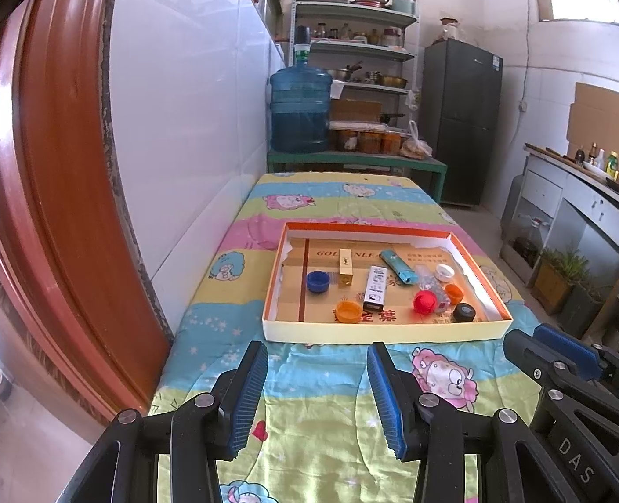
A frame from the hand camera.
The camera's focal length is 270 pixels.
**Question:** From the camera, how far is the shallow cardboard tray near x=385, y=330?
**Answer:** Approximately 26.2 cm.

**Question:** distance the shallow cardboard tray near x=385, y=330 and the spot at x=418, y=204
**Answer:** Approximately 49.0 cm.

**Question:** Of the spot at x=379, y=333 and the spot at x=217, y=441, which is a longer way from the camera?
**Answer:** The spot at x=379, y=333.

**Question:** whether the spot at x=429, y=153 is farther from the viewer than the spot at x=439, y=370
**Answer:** Yes.

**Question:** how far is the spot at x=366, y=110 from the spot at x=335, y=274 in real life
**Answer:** Approximately 106.8 cm.

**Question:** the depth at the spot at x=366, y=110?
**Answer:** Approximately 114.5 cm.

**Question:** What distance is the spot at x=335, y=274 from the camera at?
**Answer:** Approximately 37.8 cm.

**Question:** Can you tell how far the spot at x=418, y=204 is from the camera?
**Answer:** Approximately 65.8 cm.

